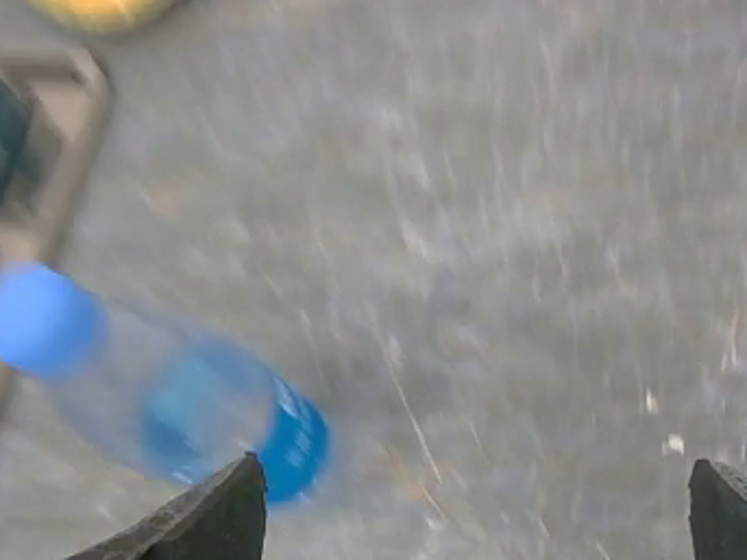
**need to line the fingers up with the blue bottle at column 160, row 393, which way, left or right?**
Left

**need to line the fingers up with the blue cap at column 29, row 317, which way, left or right?**
Left

**How far away along the pointing direction is the blue bottle at column 160, row 393 from the gripper fingertips?**
Around 10.9cm

